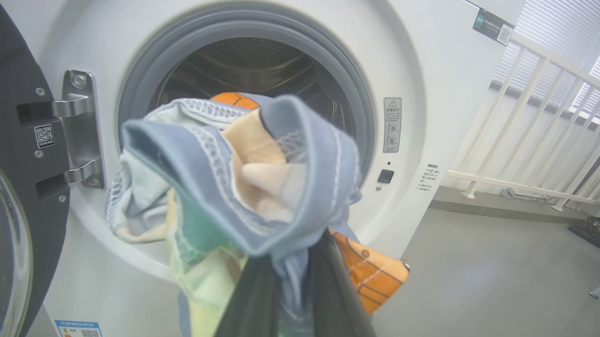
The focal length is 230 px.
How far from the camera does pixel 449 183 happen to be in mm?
1434

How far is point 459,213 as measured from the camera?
1.341 meters

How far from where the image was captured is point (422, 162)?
34.4 cm

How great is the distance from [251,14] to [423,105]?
236mm

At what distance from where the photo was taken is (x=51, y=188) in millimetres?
222

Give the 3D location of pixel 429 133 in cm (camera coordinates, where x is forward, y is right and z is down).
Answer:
(32.2, 18.0, -4.8)

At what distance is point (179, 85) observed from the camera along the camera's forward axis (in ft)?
0.854

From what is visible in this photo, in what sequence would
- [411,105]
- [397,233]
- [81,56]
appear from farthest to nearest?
[397,233], [411,105], [81,56]

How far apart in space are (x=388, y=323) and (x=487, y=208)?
109.6 centimetres

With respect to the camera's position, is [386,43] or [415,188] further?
[415,188]

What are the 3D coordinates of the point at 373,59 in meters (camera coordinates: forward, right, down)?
(0.277, 0.089, -0.132)

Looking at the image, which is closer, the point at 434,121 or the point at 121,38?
the point at 121,38

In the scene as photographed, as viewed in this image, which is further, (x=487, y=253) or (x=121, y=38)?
(x=487, y=253)

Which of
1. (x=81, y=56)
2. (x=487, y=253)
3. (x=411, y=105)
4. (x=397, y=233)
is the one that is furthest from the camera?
(x=487, y=253)

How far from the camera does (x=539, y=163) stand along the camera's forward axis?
1.423m

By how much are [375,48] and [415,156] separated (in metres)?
0.165

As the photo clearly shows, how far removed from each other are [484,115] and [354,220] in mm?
1270

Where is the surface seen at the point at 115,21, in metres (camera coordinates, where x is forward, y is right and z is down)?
(0.212, -0.178, -0.143)

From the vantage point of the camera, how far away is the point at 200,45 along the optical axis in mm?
236

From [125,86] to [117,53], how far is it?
33 mm

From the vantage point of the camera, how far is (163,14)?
8.56 inches

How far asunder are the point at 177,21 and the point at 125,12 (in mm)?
47

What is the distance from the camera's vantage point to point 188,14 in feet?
0.728
